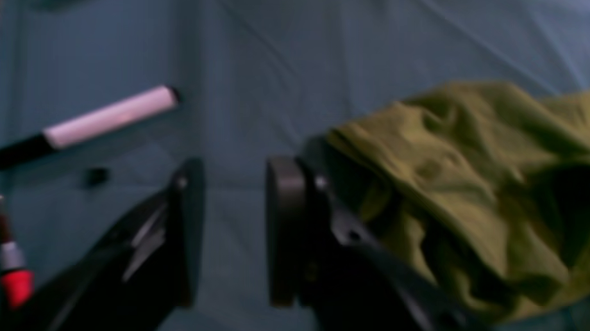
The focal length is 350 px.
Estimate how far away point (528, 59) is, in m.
0.352
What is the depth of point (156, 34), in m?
0.308
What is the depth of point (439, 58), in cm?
33.9
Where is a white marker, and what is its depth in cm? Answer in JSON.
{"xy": [152, 102], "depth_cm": 27.7}
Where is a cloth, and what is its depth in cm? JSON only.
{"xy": [506, 204], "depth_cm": 27.4}
